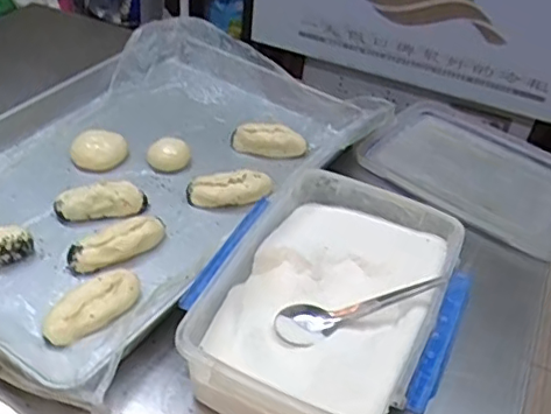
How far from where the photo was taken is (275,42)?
279.3 centimetres

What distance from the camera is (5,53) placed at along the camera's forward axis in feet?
3.758

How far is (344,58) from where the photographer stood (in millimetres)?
2653

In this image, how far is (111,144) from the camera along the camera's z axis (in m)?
0.911

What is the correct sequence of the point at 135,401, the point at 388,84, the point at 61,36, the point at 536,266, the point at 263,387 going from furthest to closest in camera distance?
1. the point at 388,84
2. the point at 61,36
3. the point at 536,266
4. the point at 135,401
5. the point at 263,387

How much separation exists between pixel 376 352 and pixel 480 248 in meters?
0.266

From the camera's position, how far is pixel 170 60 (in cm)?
113.3

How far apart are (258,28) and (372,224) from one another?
2.180 meters

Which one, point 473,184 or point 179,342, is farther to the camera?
point 473,184

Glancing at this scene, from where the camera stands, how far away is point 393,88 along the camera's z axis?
8.944 feet

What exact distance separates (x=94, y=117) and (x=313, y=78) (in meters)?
1.903

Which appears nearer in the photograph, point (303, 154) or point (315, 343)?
point (315, 343)

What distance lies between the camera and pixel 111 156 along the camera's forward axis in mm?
906

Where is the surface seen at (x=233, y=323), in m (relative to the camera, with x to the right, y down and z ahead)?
(-0.043, 0.118, 0.653)

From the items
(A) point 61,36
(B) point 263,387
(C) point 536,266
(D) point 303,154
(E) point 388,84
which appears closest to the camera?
(B) point 263,387

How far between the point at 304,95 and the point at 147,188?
30.4 cm

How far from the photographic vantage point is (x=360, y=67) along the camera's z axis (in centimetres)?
263.5

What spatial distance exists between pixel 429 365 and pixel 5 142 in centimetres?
66.8

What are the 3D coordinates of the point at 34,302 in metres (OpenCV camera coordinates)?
(-0.267, 0.106, 0.706)

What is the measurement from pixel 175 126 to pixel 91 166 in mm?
168

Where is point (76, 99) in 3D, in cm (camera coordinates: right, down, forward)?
(-32.1, -17.3, 103.4)

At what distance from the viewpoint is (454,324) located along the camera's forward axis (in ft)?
2.101
